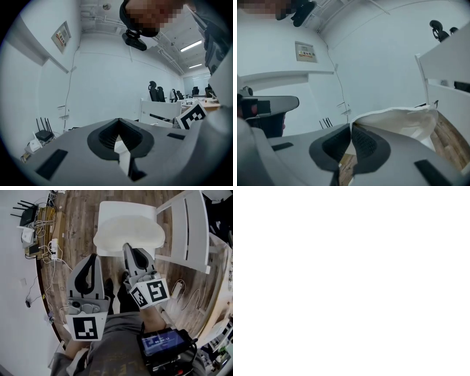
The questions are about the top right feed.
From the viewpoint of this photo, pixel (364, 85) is 1.32 metres away.
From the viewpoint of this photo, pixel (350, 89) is 1.49 metres away.
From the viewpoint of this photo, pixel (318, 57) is 1.19 metres away.
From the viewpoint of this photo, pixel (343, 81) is 1.53 metres away.
